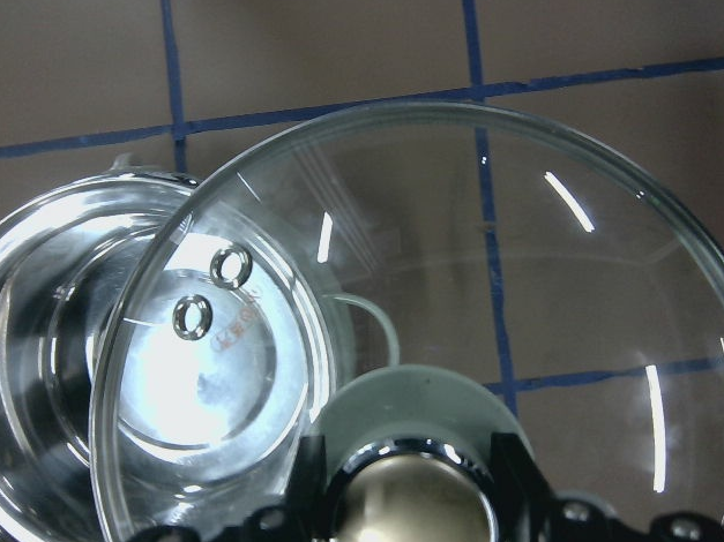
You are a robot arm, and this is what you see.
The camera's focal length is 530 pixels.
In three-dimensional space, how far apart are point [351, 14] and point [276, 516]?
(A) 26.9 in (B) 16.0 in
(B) 16.0 in
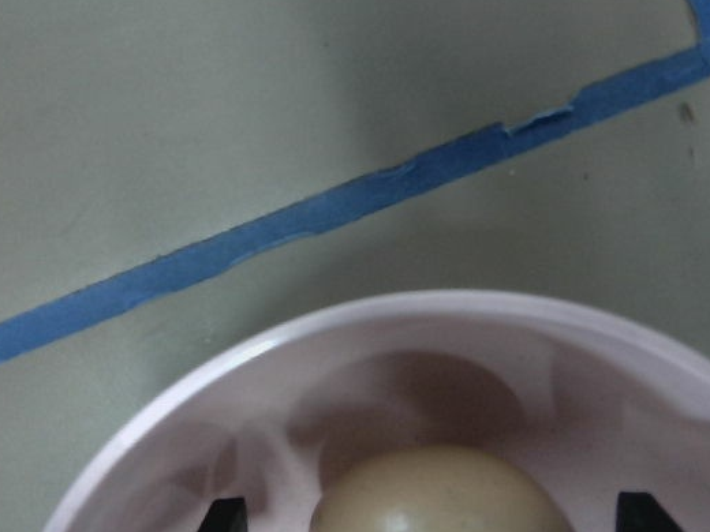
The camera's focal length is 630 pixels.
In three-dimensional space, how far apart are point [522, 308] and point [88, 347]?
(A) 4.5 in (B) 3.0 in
(A) 4.5 in
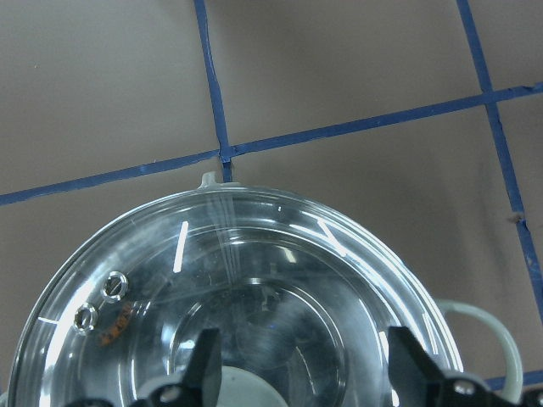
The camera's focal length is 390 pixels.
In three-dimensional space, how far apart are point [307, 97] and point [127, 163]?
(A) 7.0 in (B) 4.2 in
(A) 7.0 in
